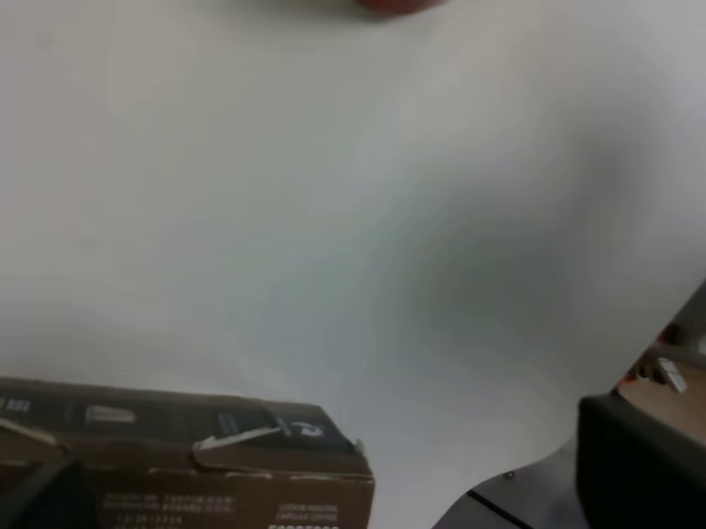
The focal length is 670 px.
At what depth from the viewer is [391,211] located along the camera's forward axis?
0.856ft

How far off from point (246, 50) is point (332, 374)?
124 millimetres

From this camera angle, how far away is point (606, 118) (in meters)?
0.284

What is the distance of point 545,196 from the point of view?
27.9 cm

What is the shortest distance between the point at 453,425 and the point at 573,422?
0.055 m

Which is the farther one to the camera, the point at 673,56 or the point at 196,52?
the point at 673,56

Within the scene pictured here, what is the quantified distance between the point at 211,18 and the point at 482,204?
0.408 feet

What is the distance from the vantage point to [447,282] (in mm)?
271

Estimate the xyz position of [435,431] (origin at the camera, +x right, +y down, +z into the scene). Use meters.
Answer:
(0.034, 0.070, 0.274)

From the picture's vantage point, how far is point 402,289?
26.6 cm

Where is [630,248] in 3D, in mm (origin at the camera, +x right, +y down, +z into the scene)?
(121, -5, 293)

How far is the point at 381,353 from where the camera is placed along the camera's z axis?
0.870ft

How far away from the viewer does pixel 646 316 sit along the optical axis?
298 mm

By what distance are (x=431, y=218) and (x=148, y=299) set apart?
11.2 centimetres

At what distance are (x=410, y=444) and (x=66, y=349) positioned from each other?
0.135 meters

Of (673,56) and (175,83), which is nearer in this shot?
(175,83)

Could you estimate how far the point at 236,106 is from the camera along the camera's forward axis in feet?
0.786

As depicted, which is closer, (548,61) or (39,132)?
(39,132)

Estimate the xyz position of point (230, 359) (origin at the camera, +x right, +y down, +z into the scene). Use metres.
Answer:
(-0.045, 0.037, 0.248)

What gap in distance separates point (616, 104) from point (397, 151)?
0.327ft

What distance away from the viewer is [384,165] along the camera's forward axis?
25.8cm
